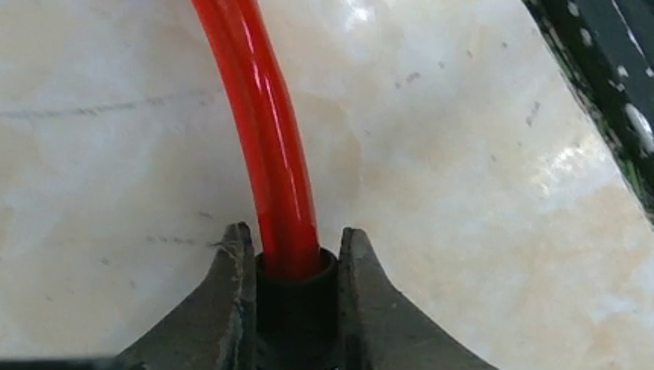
The surface at (x=246, y=317) is less than 0.2 m from camera, true?
Answer: Yep
Depth estimate for the surface at (x=263, y=96), please. In m, please. A rough figure will do.
Answer: The depth is 0.13 m.
I'm trying to figure out if the surface at (x=530, y=352) or the surface at (x=25, y=179) is closer to the camera. Which?
Answer: The surface at (x=25, y=179) is the nearer one.
What's the z-distance of the surface at (x=198, y=235) from the camera? In m, please. A rough figure will do.
Answer: Looks like 0.17 m.
I'd like the distance from the camera to the surface at (x=631, y=216). In m, please. A rough figure will do.
Answer: 0.18 m from the camera.
Checking: how far is the surface at (x=389, y=56) from my camera right now? In m, please. A rough figure will do.
Answer: Roughly 0.16 m from the viewpoint.
